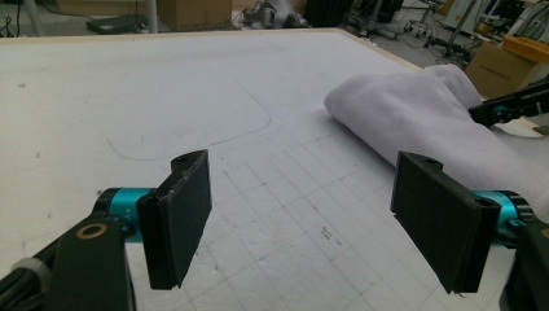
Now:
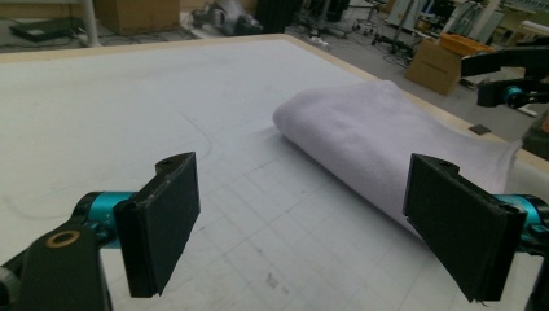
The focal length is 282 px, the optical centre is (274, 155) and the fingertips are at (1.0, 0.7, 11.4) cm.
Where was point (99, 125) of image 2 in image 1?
[175, 93]
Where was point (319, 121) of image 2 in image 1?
[367, 109]
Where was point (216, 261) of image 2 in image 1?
[277, 210]
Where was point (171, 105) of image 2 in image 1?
[235, 82]
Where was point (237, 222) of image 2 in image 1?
[295, 182]
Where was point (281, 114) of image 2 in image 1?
[331, 100]
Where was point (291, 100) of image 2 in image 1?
[342, 85]
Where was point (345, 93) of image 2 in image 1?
[400, 78]
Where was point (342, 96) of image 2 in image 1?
[395, 82]
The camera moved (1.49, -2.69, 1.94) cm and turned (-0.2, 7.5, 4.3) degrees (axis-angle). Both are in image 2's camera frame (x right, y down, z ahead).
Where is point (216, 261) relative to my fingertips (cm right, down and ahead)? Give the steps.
In image 1: (277, 210)
Lens distortion: small
With the camera's turn undone = (277, 210) rotated by (0.2, -7.5, -4.3) degrees = (244, 210)
Shift in y = 210 - 261 = -51 px
Pixels from centre = 210 - 155 = 55 px
Depth = (focal length · move down - pixels from centre · move ahead) / shift = (282 · (-2.69) - 55 · 1.94) / (-51) = (-758.58 - 106.7) / (-51) = -865.28 / (-51) = 17.0 cm
Right of the camera = (x - centre x) · depth / focal length = (216 - 274) · 17.0 / 282 = -3.5 cm
Down from the camera = (y - centre y) · depth / focal length = (261 - 155) · 17.0 / 282 = 6.4 cm
From the fingertips = (right, down, depth) - fingertips = (-3.5, 6.4, 17.0) - (1.0, 0.7, 11.4) = (-4.5, 5.7, 5.6) cm
Between the fingers? no
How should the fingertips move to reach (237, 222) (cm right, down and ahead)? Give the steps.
In image 1: (295, 182)
Lens distortion: small
With the camera's turn undone = (295, 182) rotated by (0.2, -7.5, -4.3) degrees = (260, 181)
Shift in y = 181 - 222 = -41 px
Pixels from centre = 181 - 155 = 26 px
Depth = (focal length · move down - pixels from centre · move ahead) / shift = (282 · (-2.69) - 26 · 1.94) / (-41) = (-758.58 - 50.44) / (-41) = -809.02 / (-41) = 19.7 cm
Right of the camera = (x - centre x) · depth / focal length = (237 - 274) · 19.7 / 282 = -2.6 cm
Down from the camera = (y - centre y) · depth / focal length = (222 - 155) · 19.7 / 282 = 4.7 cm
From the fingertips = (right, down, depth) - fingertips = (-2.6, 4.7, 19.7) - (1.0, 0.7, 11.4) = (-3.6, 4.0, 8.3) cm
Between the fingers? no
